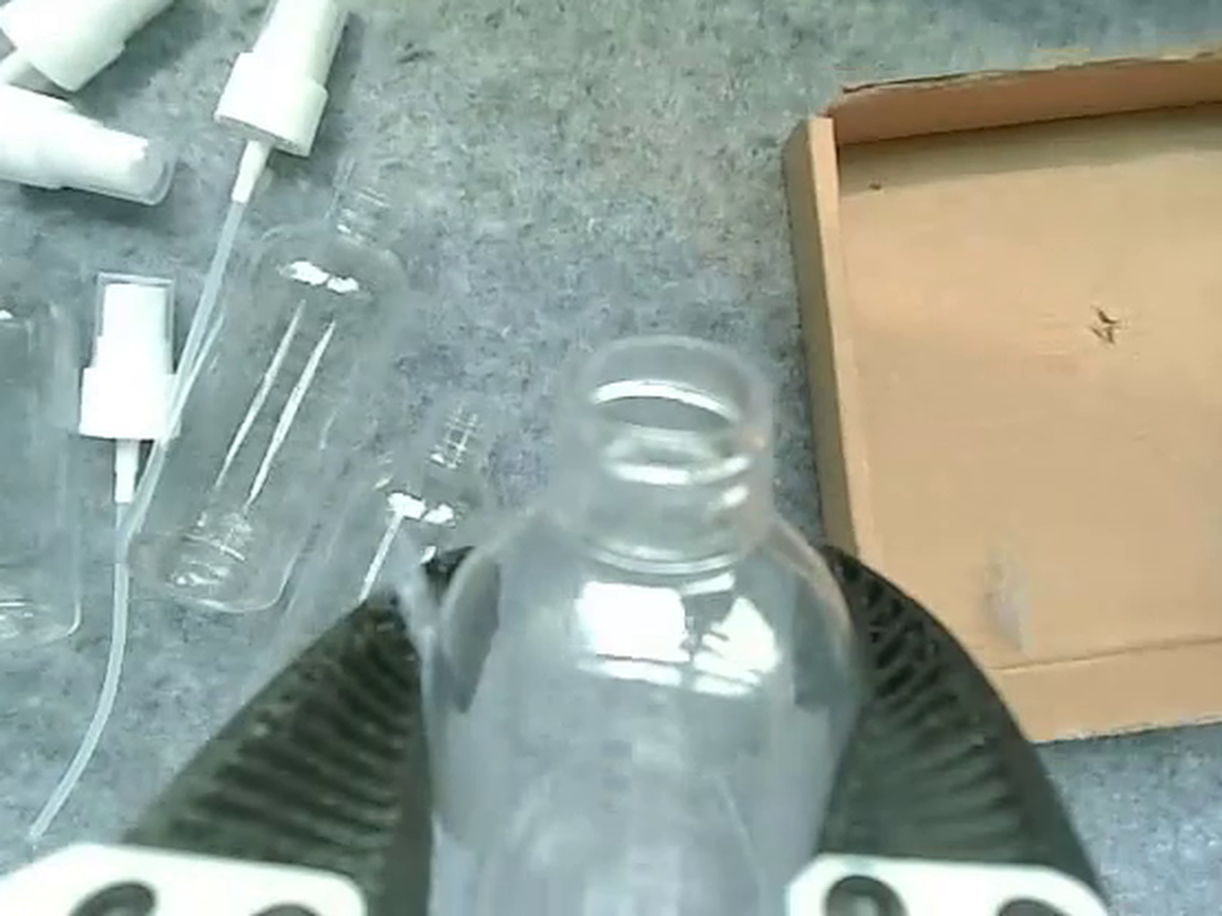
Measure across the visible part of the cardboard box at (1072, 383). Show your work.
Physical size ~ 15.4 cm
Opposite edges: (1037, 70), (1113, 732)
Size in the image = sqrt((1113 - 1037)**2 + (732 - 70)**2) = 666 px
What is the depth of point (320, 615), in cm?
26.7
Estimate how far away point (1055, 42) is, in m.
0.259
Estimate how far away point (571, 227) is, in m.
0.260
